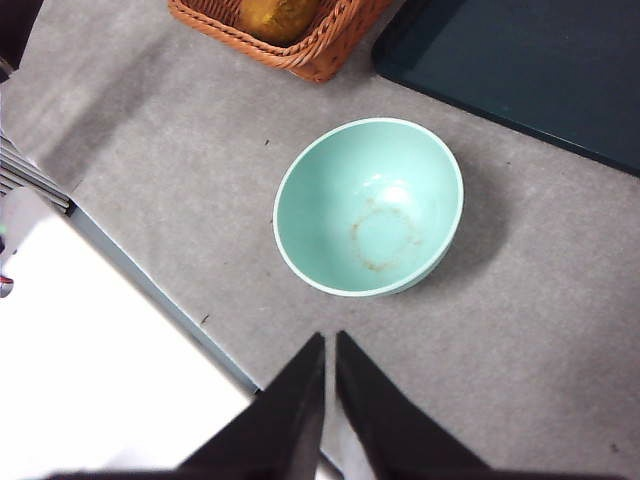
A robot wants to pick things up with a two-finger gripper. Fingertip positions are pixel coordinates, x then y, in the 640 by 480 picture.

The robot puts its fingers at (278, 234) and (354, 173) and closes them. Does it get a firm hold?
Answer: No

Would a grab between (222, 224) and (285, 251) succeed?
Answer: No

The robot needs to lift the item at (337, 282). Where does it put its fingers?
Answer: [[402, 203], [468, 164]]

